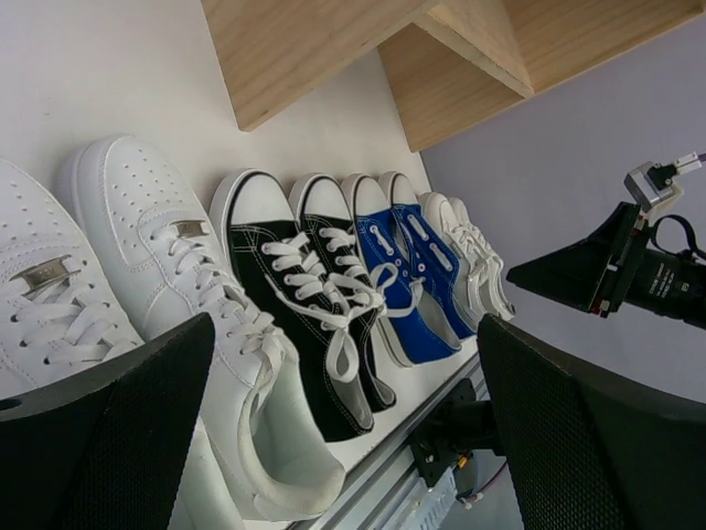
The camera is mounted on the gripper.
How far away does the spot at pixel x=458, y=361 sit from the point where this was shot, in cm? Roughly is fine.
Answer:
Roughly 69 centimeters from the viewpoint.
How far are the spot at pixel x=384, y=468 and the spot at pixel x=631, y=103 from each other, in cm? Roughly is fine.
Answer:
66 centimeters
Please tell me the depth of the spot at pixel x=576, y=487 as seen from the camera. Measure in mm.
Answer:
84 millimeters.
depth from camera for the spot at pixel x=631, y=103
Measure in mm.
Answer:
I'd estimate 672 millimeters.
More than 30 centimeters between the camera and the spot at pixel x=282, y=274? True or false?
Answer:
true
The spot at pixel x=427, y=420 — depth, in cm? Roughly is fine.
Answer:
It's about 56 centimeters away.
